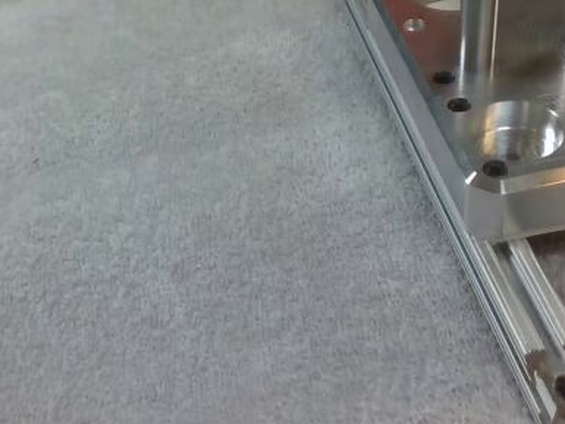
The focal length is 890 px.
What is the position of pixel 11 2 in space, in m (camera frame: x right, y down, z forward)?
(-0.197, -0.153, 0.641)

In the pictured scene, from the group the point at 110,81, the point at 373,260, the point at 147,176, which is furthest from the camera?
the point at 110,81

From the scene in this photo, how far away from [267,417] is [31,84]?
29.9 cm

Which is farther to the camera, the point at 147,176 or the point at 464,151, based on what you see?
the point at 147,176

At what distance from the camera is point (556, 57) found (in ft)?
1.425

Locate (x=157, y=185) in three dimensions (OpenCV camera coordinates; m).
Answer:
(-0.068, -0.014, 0.483)

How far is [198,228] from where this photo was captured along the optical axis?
0.457 meters

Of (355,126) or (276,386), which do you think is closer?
(276,386)

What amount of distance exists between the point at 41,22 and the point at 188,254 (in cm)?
26.0

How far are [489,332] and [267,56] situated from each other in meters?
0.243

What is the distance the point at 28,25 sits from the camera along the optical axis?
61.6 cm

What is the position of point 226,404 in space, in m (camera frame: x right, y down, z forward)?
(-0.023, 0.080, 0.377)

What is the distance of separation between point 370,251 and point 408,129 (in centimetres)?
7.4

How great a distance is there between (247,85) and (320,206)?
116 millimetres

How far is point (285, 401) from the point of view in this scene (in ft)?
1.235

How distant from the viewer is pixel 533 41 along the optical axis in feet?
1.459

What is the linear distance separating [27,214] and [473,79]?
9.51 inches

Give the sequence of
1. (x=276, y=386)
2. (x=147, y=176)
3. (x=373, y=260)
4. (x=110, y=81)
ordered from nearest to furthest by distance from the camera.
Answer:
(x=276, y=386)
(x=373, y=260)
(x=147, y=176)
(x=110, y=81)

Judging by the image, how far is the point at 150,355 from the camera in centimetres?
40.0

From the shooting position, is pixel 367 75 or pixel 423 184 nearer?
pixel 423 184

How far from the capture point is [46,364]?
40.1 centimetres

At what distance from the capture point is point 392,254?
432 millimetres

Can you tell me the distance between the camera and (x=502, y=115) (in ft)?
1.345
